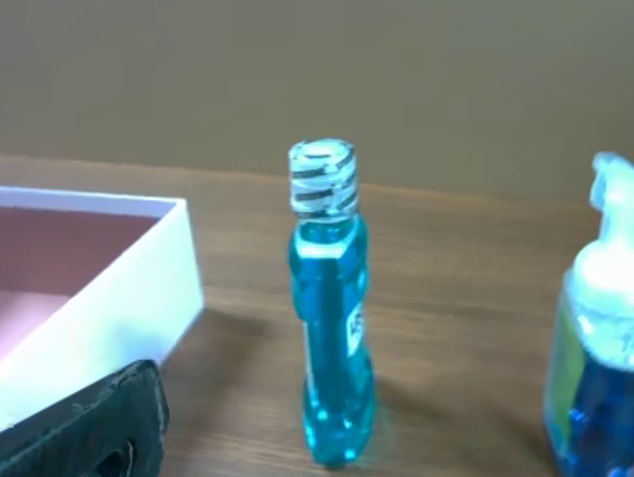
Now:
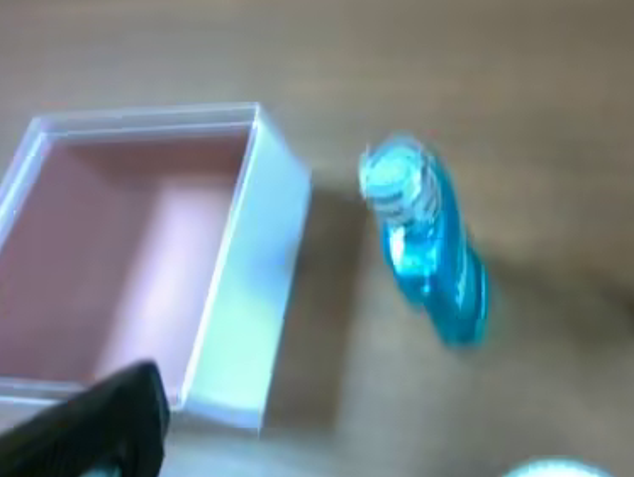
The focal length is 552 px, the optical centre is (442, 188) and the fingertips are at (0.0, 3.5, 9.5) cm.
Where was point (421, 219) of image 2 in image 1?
[336, 204]
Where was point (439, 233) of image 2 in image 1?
[349, 236]
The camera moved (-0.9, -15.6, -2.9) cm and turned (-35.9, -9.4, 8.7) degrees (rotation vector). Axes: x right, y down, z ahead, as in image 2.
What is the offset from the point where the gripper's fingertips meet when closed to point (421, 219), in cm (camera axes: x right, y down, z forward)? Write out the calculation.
Match in image 1: (336, 204)
Lens distortion: small
Corrected for the turn = (336, 204) rotated by (35.9, 9.4, -8.7) degrees = (393, -170)
Parallax in y = -170 - 219 = -389 px
Pixels from centre = -170 - 188 = -358 px
Depth = (focal length × move down - pixels from centre × move ahead) / parallax = (552 × (-15.6) - (-358) × (-2.9)) / (-389) = (-8611.2 - 1038.2) / (-389) = -9649.4 / (-389) = 24.8 cm
Right of the camera = (x - centre x) × depth / focal length = (421 - 442) × 24.8 / 552 = -0.9 cm
Down from the camera = (y - centre y) × depth / focal length = (219 - 188) × 24.8 / 552 = 1.4 cm
Offset = (right, down, depth) - fingertips = (-0.9, 1.4, 24.8) - (0.0, 3.5, 9.5) = (-0.9, -2.1, 15.3) cm
Would the fingertips close on that exact spot? no
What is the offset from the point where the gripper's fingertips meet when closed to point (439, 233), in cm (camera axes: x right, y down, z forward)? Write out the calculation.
Match in image 1: (349, 236)
Lens distortion: small
Corrected for the turn = (349, 236) rotated by (35.9, 9.4, -8.7) degrees = (416, -131)
Parallax in y = -131 - 233 = -364 px
Pixels from centre = -131 - 188 = -319 px
Depth = (focal length × move down - pixels from centre × move ahead) / parallax = (552 × (-15.6) - (-319) × (-2.9)) / (-364) = (-8611.2 - 925.1) / (-364) = -9536.3 / (-364) = 26.2 cm
Right of the camera = (x - centre x) × depth / focal length = (439 - 442) × 26.2 / 552 = -0.1 cm
Down from the camera = (y - centre y) × depth / focal length = (233 - 188) × 26.2 / 552 = 2.1 cm
Offset = (right, down, depth) - fingertips = (-0.1, 2.1, 26.2) - (0.0, 3.5, 9.5) = (-0.1, -1.4, 16.7) cm
Would the fingertips close on that exact spot? no
